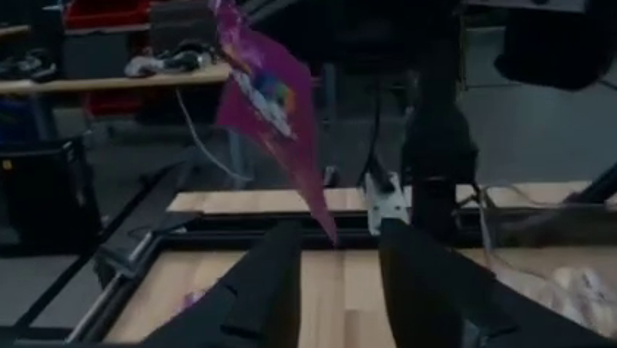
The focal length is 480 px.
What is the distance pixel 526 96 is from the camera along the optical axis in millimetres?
3978

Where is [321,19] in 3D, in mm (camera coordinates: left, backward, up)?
(-5, -172, 56)

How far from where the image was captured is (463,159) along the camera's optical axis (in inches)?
21.60

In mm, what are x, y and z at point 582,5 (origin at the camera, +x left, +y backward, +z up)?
(-87, -152, 54)

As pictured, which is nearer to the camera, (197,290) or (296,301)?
(296,301)

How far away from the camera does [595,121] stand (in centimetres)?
332.1

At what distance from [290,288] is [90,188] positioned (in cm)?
247.9

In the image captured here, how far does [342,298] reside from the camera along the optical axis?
0.524m

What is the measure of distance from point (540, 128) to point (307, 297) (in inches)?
124.52

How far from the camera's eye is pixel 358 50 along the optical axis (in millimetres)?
184

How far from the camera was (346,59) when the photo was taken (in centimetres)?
18.3

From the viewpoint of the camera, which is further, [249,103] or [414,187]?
[414,187]

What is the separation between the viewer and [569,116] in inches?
135.22

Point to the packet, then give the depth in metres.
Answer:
(264, 110), 0.147 metres

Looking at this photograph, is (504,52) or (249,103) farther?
(504,52)

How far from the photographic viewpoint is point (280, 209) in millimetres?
725

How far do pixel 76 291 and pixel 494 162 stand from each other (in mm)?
2263

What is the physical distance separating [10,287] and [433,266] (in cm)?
236.2
